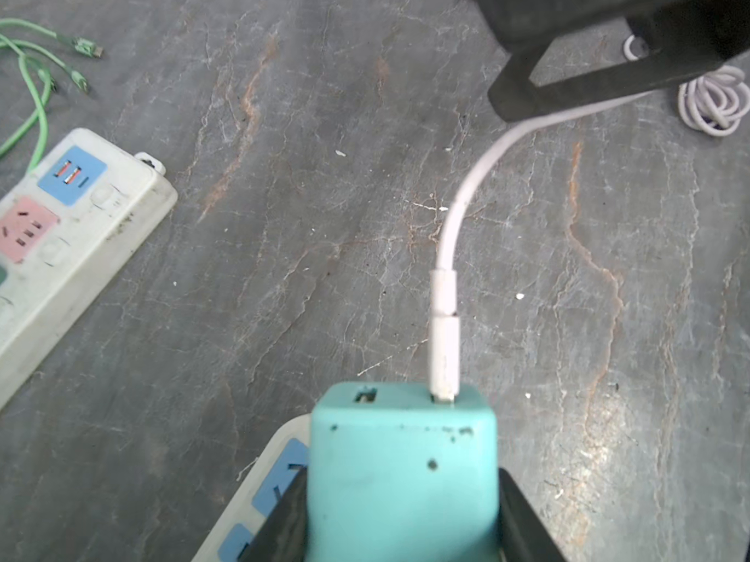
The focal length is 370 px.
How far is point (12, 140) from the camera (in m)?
0.29
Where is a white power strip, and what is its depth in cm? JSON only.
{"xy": [63, 243], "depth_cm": 22.4}
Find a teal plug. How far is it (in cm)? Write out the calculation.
Location: (402, 489)
Opposite edges: (307, 490), (498, 490)
Span in the image = 498 - 307 = 191 px
True span ≈ 4.0 cm
Distance from the camera = focal length * true span / span in the image = 370 * 4.0 / 191 = 7.7 cm
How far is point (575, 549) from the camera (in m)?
0.19
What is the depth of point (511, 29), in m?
0.06
